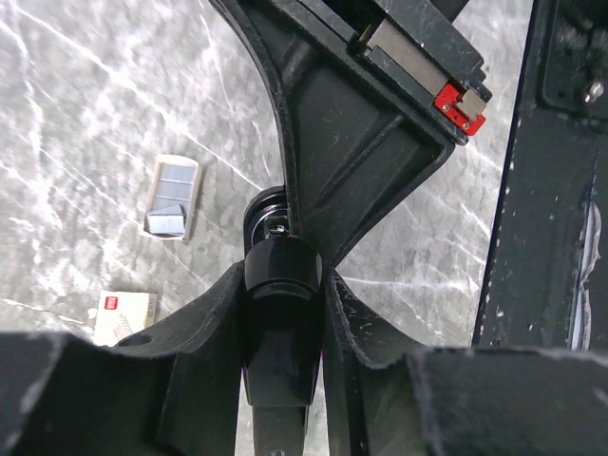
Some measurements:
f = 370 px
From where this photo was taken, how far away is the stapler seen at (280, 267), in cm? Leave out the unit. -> 12.2
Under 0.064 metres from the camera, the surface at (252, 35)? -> Nope
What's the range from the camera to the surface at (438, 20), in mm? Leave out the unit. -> 109
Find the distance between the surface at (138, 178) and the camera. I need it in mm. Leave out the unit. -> 273
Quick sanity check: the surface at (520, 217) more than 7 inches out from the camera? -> Yep
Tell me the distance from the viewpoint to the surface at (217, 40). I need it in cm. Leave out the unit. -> 30.0
